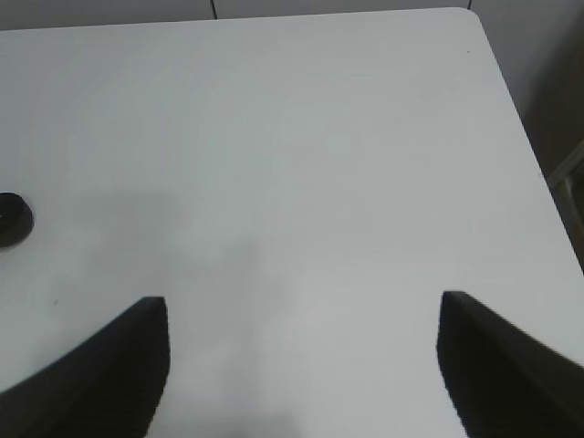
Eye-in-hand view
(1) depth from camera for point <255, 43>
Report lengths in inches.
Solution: 20.9 in
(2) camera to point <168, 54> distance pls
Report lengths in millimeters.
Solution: 528 mm
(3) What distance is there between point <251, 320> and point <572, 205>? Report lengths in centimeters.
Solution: 56.0 cm
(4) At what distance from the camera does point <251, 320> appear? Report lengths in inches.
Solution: 14.1 in
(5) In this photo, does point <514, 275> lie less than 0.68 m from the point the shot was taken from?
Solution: yes
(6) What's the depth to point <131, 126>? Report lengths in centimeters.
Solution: 47.2 cm
